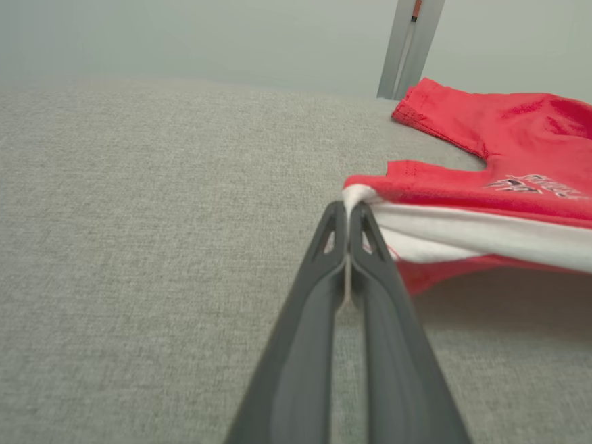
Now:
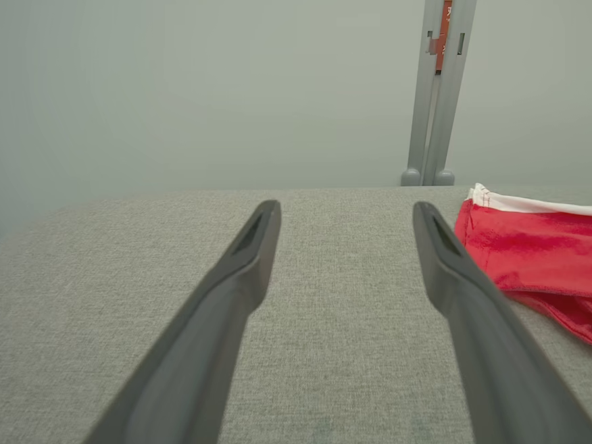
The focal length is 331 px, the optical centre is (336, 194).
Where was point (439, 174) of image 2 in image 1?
hidden
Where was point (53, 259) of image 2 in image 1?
out of view
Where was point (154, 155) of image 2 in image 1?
[99, 48]
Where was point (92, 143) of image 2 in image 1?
[24, 26]
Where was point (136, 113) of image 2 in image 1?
out of view
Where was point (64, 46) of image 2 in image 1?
out of view
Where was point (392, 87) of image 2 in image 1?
[372, 4]
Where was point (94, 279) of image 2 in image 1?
[33, 136]
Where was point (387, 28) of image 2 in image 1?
out of view
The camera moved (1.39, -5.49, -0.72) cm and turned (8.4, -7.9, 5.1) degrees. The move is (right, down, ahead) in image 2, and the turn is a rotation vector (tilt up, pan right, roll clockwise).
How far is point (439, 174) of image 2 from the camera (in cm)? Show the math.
In image 1: hidden, so can't triangulate
Estimated depth ≈ 68.4 cm
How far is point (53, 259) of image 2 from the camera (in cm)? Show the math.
In image 1: out of view, so can't triangulate
Estimated depth ≈ 27.7 cm
